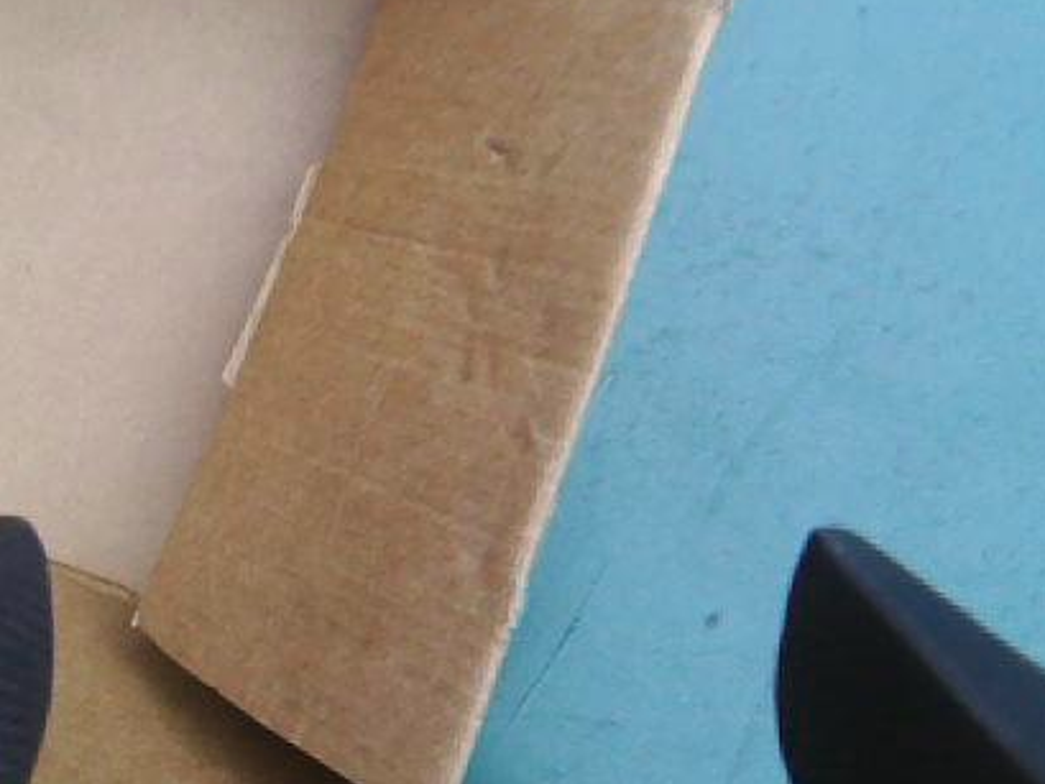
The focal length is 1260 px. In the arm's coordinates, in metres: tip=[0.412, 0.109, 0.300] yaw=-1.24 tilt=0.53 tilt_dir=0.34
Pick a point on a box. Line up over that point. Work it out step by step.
Box: at (57, 82)
Where the gripper would land: (409, 559)
Gap right in the image ≈ -0.098 m
Gap up in the image ≈ 0.121 m
Image right, in the arm's axes = (cos(yaw), sin(yaw)) = (cos(-1.24), sin(-1.24)) = (0.325, -0.946)
Image up, in the arm's axes = (-sin(yaw), cos(yaw)) = (0.946, 0.325)
Move = gap right · image right + gap up · image up = -0.098 · (0.325, -0.946) + 0.121 · (0.946, 0.325) = (0.083, 0.132) m
New position = tip + move = (0.412, 0.109) + (0.083, 0.132) = (0.495, 0.241) m
Distance to move = √(0.083² + 0.132²) = 0.156 m
Already lined up (within 0.02 m)? 0.156 ≥ 0.02, so no
